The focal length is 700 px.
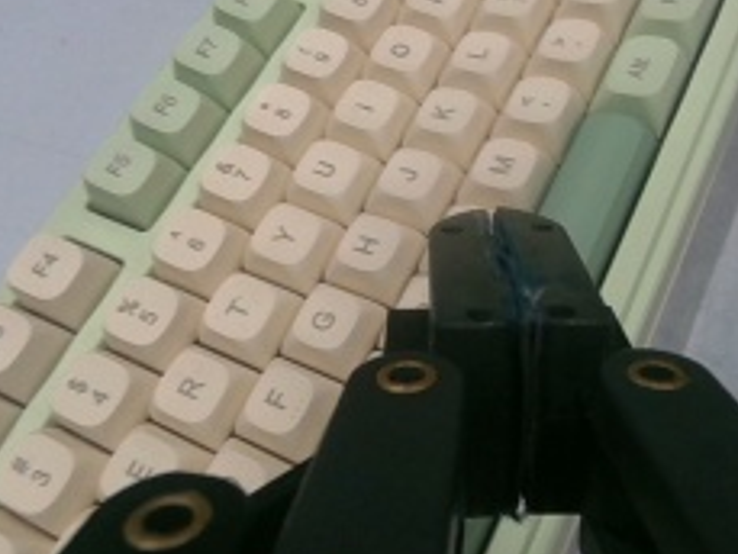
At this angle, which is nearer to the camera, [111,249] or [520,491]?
[520,491]

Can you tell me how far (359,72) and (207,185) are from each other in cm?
4.7

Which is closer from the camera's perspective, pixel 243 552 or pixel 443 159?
pixel 243 552

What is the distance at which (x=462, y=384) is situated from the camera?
0.076 metres

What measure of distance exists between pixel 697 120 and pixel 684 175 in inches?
0.56

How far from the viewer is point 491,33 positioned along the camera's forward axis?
0.171 m

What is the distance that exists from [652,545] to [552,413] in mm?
19

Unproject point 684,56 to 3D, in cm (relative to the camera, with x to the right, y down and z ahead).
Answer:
(7.3, -5.1, 15.7)

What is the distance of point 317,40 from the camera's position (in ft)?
0.592

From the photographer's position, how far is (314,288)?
0.156m

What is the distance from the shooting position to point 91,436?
14.8 centimetres

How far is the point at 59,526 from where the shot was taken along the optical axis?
0.463 ft

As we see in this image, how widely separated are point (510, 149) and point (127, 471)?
10.3 centimetres

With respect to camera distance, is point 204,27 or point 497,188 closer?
point 497,188

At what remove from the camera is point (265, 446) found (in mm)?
138

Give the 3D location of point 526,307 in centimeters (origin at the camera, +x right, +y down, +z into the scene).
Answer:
(2.0, 0.4, 8.5)

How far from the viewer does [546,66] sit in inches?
6.43
